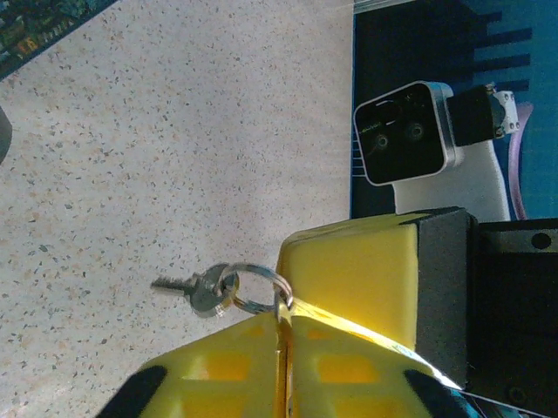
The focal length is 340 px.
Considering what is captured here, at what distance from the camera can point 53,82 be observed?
18.5 centimetres

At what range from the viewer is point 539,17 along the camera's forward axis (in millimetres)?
577

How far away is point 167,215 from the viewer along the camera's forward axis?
26.2cm

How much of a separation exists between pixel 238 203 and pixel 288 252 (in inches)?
9.93

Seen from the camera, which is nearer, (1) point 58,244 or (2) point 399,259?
(2) point 399,259

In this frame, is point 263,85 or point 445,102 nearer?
point 445,102

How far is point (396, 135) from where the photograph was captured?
162mm

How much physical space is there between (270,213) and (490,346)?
30.0 centimetres

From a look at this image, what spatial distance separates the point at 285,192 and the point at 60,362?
29.8 cm

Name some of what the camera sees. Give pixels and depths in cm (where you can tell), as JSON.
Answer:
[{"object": "metal ring", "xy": [257, 283]}, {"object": "speckled table", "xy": [174, 131], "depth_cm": 26.5}, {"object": "small silver key", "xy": [196, 287]}]

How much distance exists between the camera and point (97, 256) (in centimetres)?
21.2

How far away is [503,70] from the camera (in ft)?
1.973

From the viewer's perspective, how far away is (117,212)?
0.732 feet

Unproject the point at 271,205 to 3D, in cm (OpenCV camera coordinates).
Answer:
(-0.9, -0.3, 40.5)

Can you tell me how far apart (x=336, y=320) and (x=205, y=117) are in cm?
24.6

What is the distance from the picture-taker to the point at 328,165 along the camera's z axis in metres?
0.569

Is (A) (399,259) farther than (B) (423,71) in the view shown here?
No

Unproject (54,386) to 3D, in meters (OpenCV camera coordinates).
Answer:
(-0.128, 0.101, 0.191)
